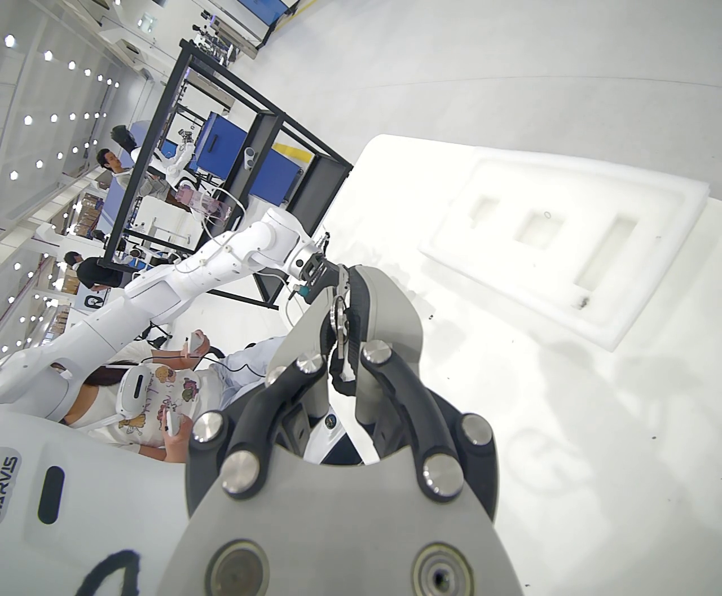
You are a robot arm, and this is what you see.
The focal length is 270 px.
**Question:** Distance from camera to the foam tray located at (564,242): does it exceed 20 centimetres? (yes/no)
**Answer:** Yes.

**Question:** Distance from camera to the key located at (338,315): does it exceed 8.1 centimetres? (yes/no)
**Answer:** Yes.

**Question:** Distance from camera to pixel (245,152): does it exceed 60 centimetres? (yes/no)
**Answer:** Yes.

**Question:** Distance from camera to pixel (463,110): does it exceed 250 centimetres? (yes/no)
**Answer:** No.

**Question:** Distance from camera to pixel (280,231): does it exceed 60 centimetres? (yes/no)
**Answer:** No.

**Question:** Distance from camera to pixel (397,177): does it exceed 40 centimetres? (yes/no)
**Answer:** Yes.

